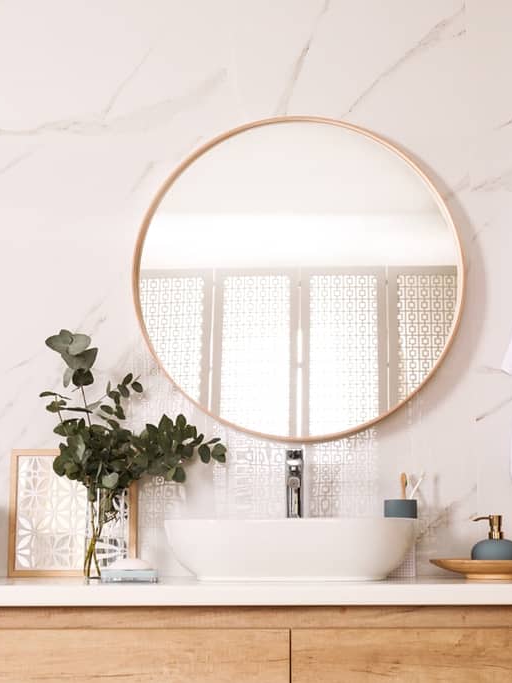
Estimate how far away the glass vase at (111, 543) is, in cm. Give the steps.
Edges: (134, 484), (86, 580)
Real size ≈ 22.4 cm
Apparent size = √((134 - 86)² + (580 - 484)²) = 107 px
Focal length ≈ 980 px
Distance = focal length · real size / apparent size = 980 · 22.4 / 107 = 205.2 cm
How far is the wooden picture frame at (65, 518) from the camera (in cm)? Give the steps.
Edges: (8, 513), (138, 513)
Real size ≈ 27.5 cm
Apparent size = 138 - 8 = 130 px
Distance = focal length · real size / apparent size = 980 · 27.5 / 130 = 207.3 cm
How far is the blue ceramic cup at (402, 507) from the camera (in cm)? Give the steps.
Edges: (383, 507), (418, 509)
Real size ≈ 6.9 cm
Apparent size = √((418 - 383)² + (509 - 507)²) = 35 px
Distance = focal length · real size / apparent size = 980 · 6.9 / 35 = 193.2 cm
